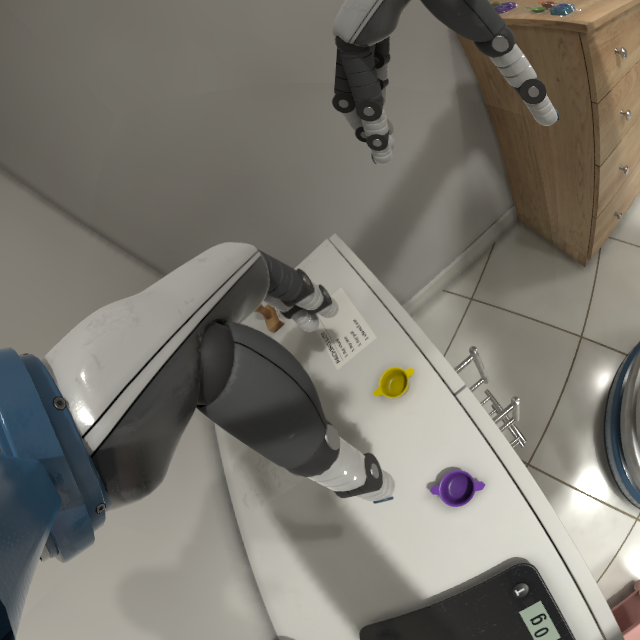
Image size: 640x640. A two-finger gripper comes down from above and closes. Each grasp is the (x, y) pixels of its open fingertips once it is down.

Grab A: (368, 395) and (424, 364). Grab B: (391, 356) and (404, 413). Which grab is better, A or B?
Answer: A

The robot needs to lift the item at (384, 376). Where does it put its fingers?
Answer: [[384, 369], [397, 385]]

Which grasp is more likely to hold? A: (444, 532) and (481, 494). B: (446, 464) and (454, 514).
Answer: B

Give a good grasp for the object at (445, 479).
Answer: [[451, 462], [467, 513]]

